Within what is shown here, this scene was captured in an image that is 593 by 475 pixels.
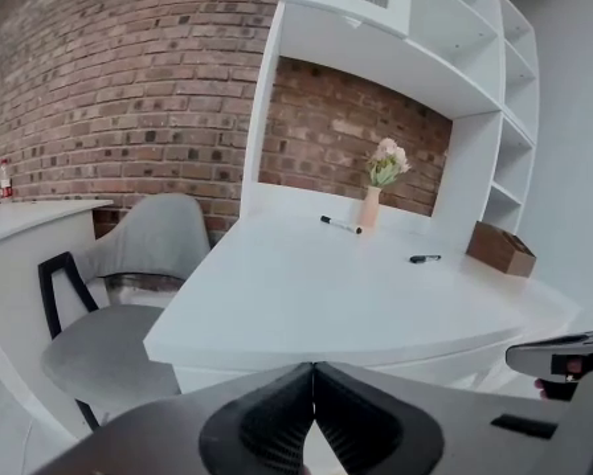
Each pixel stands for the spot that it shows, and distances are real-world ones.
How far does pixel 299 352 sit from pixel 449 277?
297mm

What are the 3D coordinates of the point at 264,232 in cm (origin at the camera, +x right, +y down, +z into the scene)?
(-5.7, -1.0, 35.4)

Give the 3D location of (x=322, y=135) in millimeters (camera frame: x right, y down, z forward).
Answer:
(88, -368, 686)

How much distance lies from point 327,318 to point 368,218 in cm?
55.4

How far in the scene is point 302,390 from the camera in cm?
8.3

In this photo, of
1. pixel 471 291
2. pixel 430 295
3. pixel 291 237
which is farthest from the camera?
pixel 291 237

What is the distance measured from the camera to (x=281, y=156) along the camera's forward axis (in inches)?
27.20

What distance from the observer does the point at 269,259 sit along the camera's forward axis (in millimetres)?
228

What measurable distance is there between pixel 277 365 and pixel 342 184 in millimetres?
724

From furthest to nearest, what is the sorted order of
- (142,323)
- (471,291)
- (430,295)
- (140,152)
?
(140,152) > (142,323) > (471,291) > (430,295)

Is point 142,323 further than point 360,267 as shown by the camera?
Yes

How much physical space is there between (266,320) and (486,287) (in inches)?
14.26

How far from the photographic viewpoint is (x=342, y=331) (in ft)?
0.397

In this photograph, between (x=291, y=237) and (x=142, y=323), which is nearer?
(x=291, y=237)

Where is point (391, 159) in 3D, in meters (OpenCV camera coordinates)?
(0.295, -0.255, 0.586)

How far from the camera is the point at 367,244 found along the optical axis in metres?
0.386

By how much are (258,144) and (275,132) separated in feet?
0.635

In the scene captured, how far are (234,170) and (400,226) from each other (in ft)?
2.126

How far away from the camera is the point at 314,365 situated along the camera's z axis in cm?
9.5

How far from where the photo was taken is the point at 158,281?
29.35 inches

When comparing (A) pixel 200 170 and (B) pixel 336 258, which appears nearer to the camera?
(B) pixel 336 258

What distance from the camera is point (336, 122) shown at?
678mm

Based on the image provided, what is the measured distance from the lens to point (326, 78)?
62.9 cm
